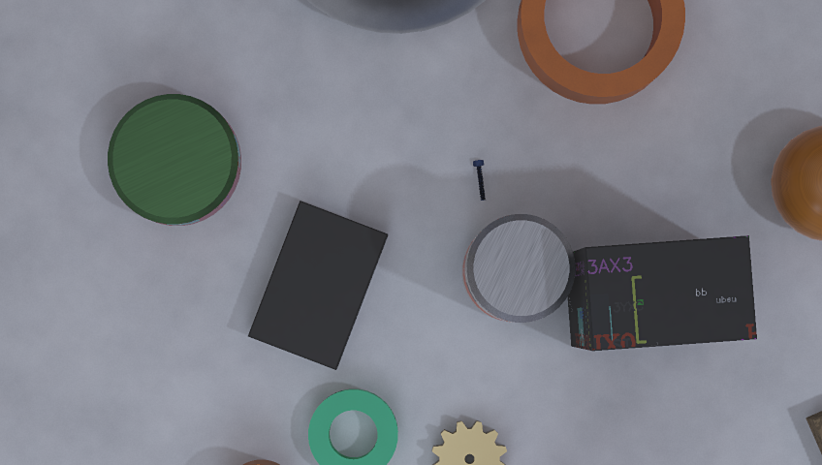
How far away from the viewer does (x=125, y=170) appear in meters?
1.339

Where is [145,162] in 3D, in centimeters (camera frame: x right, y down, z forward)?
(-17.1, -4.5, 134.0)

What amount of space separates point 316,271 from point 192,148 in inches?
4.46

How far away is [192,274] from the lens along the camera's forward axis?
4.501 ft

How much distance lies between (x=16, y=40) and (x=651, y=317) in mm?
471

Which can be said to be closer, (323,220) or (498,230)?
(498,230)

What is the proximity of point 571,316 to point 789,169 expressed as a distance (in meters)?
0.169

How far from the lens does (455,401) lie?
4.492ft

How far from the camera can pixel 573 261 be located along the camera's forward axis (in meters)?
1.254

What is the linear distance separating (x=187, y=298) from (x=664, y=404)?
1.060 ft

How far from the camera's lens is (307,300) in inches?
53.06

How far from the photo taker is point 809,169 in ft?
4.298

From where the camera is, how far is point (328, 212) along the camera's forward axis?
1350mm

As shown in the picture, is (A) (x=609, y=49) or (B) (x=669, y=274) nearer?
(B) (x=669, y=274)

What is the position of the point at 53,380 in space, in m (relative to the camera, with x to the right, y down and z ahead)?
(-0.236, 0.098, 1.369)

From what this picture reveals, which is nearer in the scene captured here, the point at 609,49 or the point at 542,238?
the point at 542,238

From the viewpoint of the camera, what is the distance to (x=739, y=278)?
1.212 m
